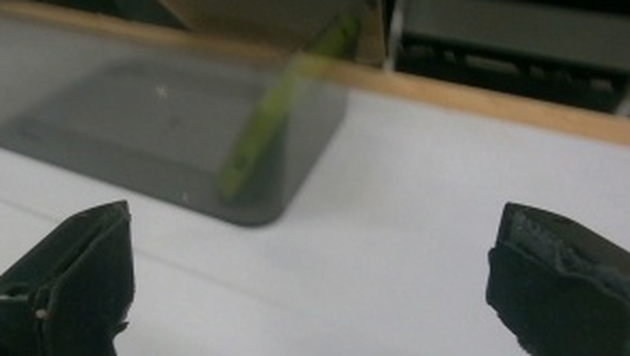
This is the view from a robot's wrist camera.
(1) If I'm looking through this camera, how far away is the packet near column 259, row 132?
(A) 43.3 cm
(B) 5.8 cm
(C) 22.2 cm
(D) 11.4 cm
Solution: C
(2) What's the depth to the box near column 143, row 77?
(A) 22.1 cm
(B) 10.1 cm
(C) 48.1 cm
(D) 4.7 cm
Solution: A
(3) Tell me: the surface at column 404, row 157 or the surface at column 189, row 13, which is nearer the camera?
(A) the surface at column 404, row 157
(B) the surface at column 189, row 13
Solution: A
(4) Tell me if the surface at column 300, row 179 is beyond 20 cm from the camera.
(A) No
(B) Yes
Solution: B
(5) For my depth test, please say which of the surface at column 334, row 162 and the surface at column 124, row 85 is the farther object.
(A) the surface at column 334, row 162
(B) the surface at column 124, row 85
Solution: A
(6) What's the z-distance of the surface at column 556, row 295 from the camera?
(A) 7.9 cm
(B) 16.5 cm
(C) 11.4 cm
Solution: A
(7) Looking at this photo, what's the depth of the surface at column 315, row 113?
(A) 16.7 cm
(B) 27.3 cm
Solution: B
(8) need distance the surface at column 300, row 179 to the box near column 143, row 77
(A) 7.0 cm
(B) 10.9 cm
Solution: B
